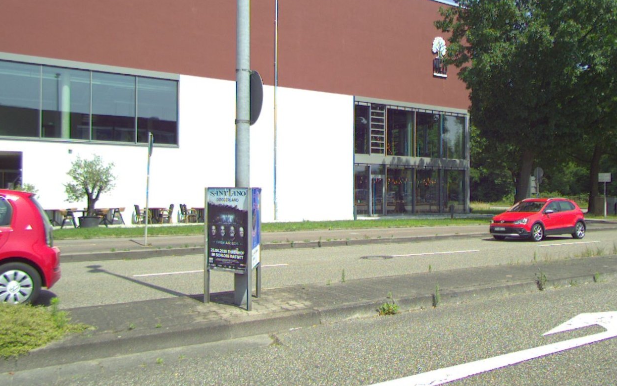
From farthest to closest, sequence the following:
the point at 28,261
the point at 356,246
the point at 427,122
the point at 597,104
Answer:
1. the point at 427,122
2. the point at 597,104
3. the point at 356,246
4. the point at 28,261

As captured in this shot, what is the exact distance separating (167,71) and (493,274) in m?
21.0

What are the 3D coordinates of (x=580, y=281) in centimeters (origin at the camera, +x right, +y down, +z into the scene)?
(409, 127, 734)

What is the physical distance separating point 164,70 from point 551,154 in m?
31.9

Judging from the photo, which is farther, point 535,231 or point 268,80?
point 268,80

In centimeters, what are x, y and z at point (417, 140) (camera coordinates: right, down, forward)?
(843, -385, 3752)

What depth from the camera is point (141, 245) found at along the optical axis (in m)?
13.0

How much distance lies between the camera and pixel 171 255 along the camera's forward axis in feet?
39.3

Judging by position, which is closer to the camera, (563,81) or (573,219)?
(573,219)

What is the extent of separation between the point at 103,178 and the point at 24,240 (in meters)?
14.1

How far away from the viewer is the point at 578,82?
2435 centimetres

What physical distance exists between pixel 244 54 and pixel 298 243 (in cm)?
1019

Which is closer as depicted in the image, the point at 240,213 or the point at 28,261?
the point at 240,213

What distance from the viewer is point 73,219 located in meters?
7.31

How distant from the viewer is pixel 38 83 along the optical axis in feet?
70.6

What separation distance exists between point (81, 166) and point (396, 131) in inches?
883

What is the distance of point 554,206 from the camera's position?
17.2m

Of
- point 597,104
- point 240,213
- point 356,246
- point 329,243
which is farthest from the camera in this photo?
point 597,104

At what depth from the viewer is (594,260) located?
8474 mm

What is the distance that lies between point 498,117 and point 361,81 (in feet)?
27.7

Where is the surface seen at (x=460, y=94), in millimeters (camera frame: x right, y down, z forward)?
(10880, -6767, 34692)

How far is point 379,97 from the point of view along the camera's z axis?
3083 cm

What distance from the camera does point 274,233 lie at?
52.6ft
